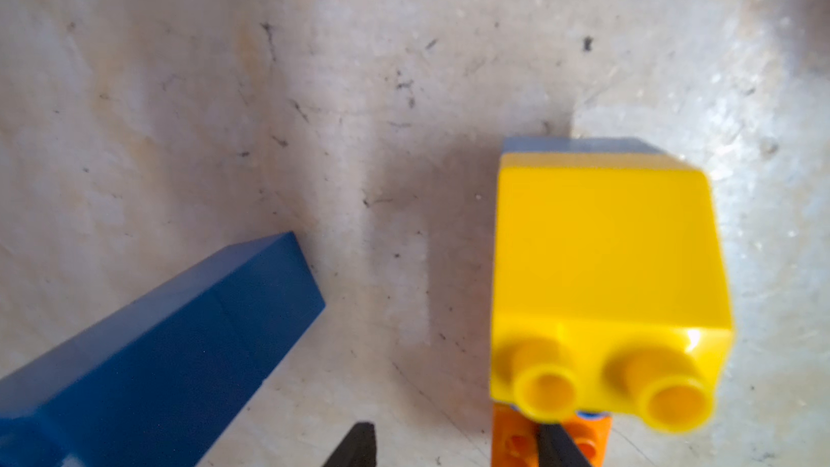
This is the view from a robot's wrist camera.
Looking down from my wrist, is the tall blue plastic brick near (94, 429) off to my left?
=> Yes
